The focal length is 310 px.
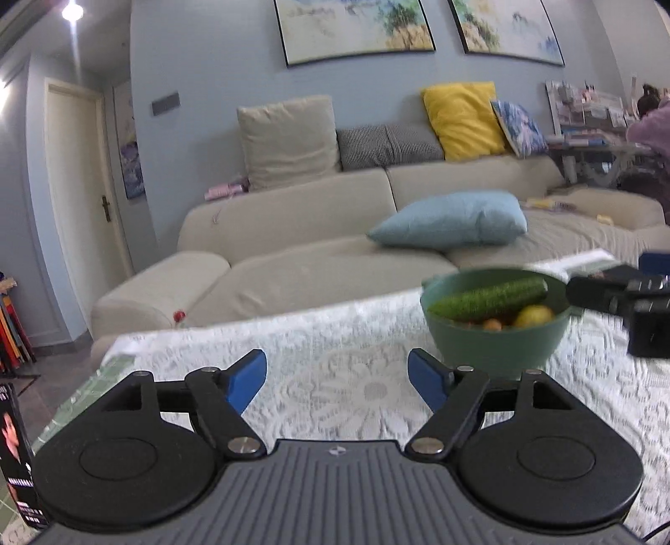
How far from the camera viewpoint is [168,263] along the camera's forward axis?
1070 millimetres

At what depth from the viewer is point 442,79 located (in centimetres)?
133.4

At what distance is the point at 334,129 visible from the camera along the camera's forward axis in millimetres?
1371

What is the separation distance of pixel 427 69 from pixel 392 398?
5.367ft

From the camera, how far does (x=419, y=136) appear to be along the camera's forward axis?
52.45 inches

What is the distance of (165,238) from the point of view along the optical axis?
151.1 centimetres

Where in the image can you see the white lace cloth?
[318,336]

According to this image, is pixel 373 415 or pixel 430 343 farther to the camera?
pixel 430 343

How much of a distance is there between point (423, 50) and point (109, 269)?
2930mm

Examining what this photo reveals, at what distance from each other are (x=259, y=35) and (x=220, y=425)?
179.7 centimetres

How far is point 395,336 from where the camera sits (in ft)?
1.493

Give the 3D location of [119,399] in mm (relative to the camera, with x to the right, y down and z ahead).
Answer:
(-65, 35, 72)

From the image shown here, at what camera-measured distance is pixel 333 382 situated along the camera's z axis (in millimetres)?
377

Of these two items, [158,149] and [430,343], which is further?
[158,149]

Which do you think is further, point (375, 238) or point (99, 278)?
point (99, 278)

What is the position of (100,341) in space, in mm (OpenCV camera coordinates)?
(-661, 173, 680)

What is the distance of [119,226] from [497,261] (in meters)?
3.072

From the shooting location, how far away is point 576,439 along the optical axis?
4.9 centimetres
